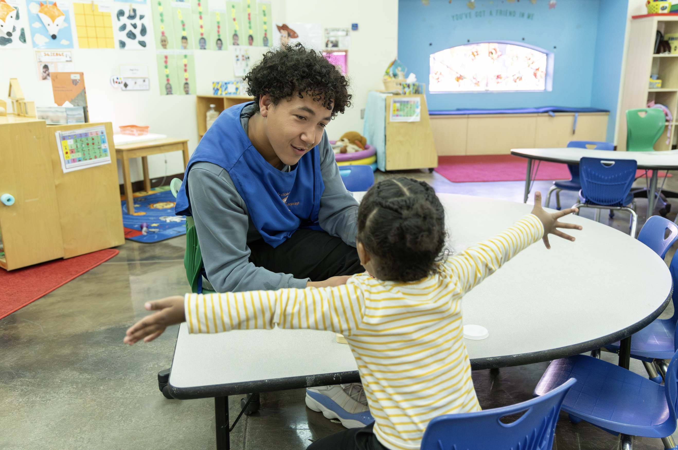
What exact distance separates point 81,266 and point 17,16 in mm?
2310

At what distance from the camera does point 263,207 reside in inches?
58.4

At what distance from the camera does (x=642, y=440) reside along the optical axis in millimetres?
1690

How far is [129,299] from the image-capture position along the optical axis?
2.89 metres

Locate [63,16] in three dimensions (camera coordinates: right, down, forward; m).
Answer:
(-2.38, -1.80, 4.47)

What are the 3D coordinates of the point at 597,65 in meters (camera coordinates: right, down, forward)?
(4.06, -2.51, 8.13)

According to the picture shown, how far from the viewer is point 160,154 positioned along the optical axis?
545 cm

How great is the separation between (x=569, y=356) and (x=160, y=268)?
8.86 ft

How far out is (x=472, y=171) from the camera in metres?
6.61

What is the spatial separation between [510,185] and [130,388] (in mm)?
4691

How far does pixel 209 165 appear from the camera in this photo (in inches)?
53.4

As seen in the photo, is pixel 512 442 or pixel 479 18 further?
pixel 479 18

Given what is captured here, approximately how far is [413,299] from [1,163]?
300 cm

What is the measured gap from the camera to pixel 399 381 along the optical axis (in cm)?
92

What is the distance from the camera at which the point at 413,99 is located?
6105mm

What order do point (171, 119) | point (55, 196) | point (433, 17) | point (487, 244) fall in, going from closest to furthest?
point (487, 244)
point (55, 196)
point (171, 119)
point (433, 17)

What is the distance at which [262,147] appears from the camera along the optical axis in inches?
59.2

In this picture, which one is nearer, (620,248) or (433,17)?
(620,248)

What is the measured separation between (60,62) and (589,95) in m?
7.59

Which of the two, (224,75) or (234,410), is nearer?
(234,410)

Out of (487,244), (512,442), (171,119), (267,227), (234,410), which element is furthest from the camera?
(171,119)

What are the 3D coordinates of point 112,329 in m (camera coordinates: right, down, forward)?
(-1.12, 0.51, 2.56)

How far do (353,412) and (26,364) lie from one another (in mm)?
1517
